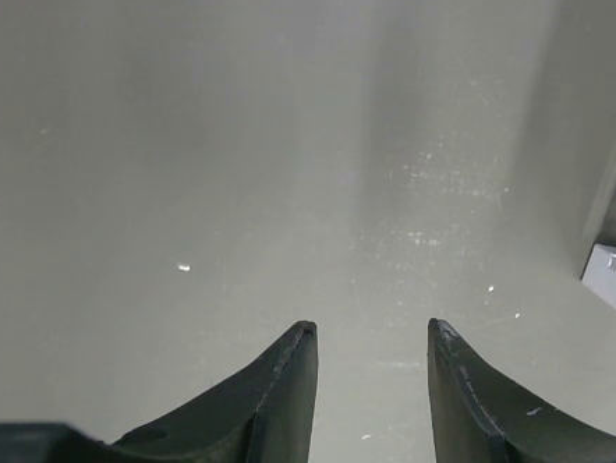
I'd like the distance from the camera to the surface at x=0, y=106. Use centimetres. A rough figure will do. Answer in JSON.
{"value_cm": 19}

Please tell me the depth of the surface at x=464, y=110 as seen from the camera. Use centimetres. A rough figure will do. Answer in JSON.
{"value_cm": 21}

Estimate how far from the lens the surface at x=594, y=255 is. Use centimetres. A rough figure will do. Answer in JSON.
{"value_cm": 23}

Tell me which of the surface at x=184, y=393 and the surface at x=537, y=46 is more distant from the lens. Answer in JSON.
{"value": "surface at x=184, y=393"}

